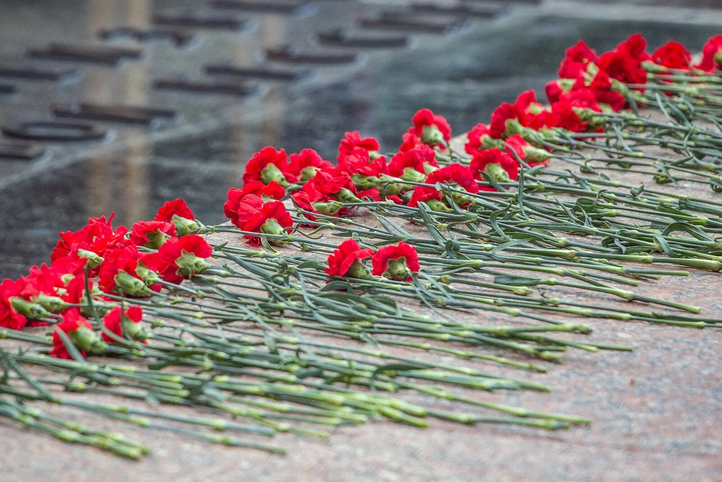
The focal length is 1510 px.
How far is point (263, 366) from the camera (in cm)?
125.3
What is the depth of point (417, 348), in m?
1.32
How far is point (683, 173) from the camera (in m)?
1.84
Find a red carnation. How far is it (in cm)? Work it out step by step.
Location: (91, 240)
Edges: (50, 254), (127, 230)
Size in pixels = √((127 − 50)² + (254 − 230)²) = 81 px
Real size ≈ 7.9 cm
Distance = focal length × real size ÷ size in pixels = 1510 × 7.9 ÷ 81 = 147.3 cm
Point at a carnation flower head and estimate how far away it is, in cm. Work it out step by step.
Location: (180, 258)
Edges: (148, 267), (212, 248)
Size in pixels = √((212 − 148)² + (267 − 248)²) = 67 px
Real size ≈ 6.2 cm
Distance = focal length × real size ÷ size in pixels = 1510 × 6.2 ÷ 67 = 139.7 cm
